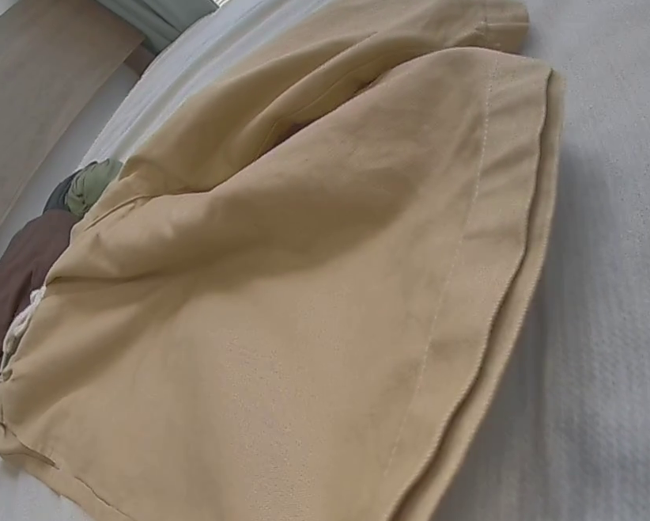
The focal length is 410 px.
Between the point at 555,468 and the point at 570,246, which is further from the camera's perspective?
the point at 570,246

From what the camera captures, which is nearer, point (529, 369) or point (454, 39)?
point (529, 369)

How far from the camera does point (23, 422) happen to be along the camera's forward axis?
0.848 feet

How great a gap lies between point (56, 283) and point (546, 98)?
0.314 meters

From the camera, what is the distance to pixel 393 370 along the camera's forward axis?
4.63 inches

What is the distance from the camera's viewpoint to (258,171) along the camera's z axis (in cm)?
18.3

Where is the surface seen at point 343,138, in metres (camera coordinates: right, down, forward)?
(0.007, -0.047, 0.160)

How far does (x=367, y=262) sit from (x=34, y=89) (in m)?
1.311

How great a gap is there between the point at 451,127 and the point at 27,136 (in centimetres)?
123.6

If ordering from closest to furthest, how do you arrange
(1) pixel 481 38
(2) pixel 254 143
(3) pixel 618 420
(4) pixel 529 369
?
1. (3) pixel 618 420
2. (4) pixel 529 369
3. (1) pixel 481 38
4. (2) pixel 254 143

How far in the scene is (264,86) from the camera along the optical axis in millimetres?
220

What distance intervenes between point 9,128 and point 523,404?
130.4cm

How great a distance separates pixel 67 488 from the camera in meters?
0.198

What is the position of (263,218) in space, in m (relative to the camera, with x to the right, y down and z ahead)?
(-0.026, -0.019, 0.183)

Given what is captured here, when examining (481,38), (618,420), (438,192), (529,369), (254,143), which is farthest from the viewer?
(254,143)

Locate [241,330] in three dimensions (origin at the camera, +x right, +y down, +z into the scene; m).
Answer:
(-0.035, 0.029, 0.171)

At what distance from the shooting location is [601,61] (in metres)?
0.152

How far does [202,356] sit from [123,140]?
2.078 feet

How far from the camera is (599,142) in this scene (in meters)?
0.130

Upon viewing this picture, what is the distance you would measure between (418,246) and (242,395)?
0.278 ft

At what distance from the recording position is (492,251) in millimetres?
97

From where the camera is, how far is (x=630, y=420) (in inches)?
3.03

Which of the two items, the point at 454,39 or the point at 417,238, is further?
the point at 454,39
